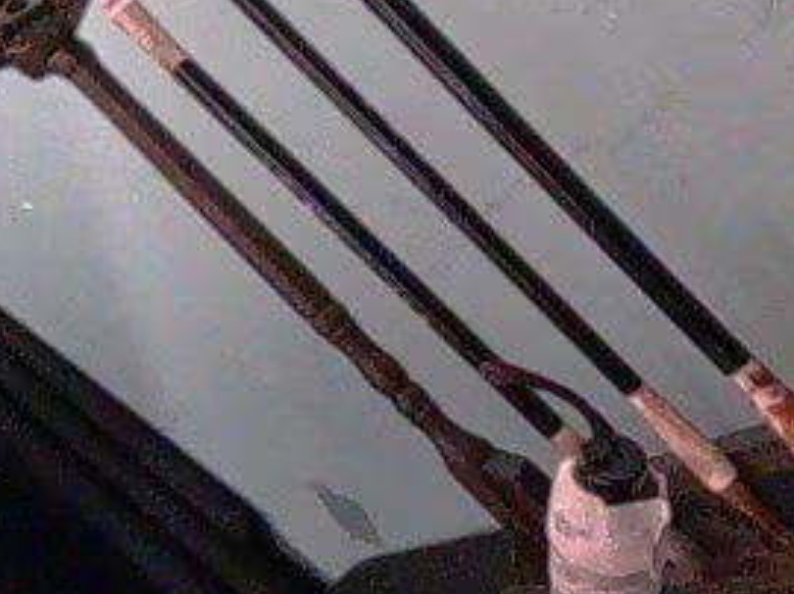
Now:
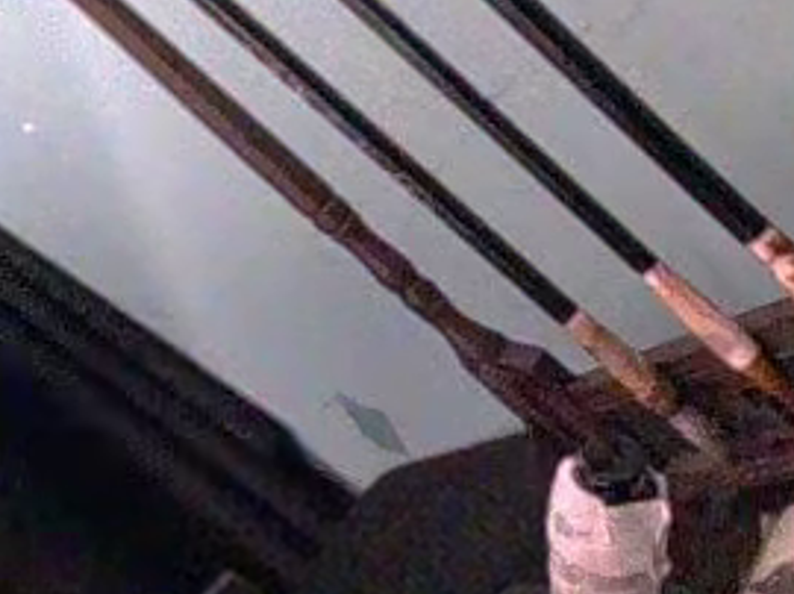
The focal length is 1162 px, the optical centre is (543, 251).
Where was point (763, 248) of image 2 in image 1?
[744, 379]
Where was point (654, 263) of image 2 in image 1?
[639, 385]
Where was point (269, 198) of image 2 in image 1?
[262, 290]
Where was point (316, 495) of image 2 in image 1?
[288, 585]
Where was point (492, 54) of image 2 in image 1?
[490, 167]
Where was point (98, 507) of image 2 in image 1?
[67, 588]
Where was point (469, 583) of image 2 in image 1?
out of view
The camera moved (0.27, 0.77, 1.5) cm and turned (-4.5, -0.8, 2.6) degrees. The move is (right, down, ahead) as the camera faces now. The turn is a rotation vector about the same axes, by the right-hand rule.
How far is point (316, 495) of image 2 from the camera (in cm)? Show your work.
In image 1: (288, 585)
Lens distortion: small
Corrected for the turn = (288, 585) rotated by (4.5, 0.8, -2.6) degrees = (323, 498)
Parallax in x = 323 − 316 = 7 px, too small to triangulate
Depth ≈ 98.0 cm
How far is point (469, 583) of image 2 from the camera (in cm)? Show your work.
In image 1: out of view, so can't triangulate
Depth ≈ 65.0 cm
